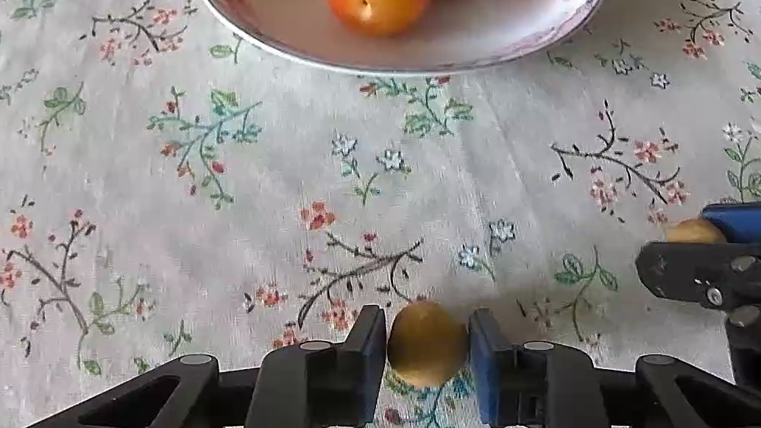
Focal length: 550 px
Operator: Any idea how wide the small round yellow-brown fruit near (425, 343) is in millimeters?
Robot: ~22 mm
Operator: I'd like the distance from the camera to the white flowered plate. Use millimeters.
Robot: ~224 mm
Operator: What's the camera depth reading for the small round yellow-brown fruit near (425, 343) in millimeters?
Robot: ~144 mm
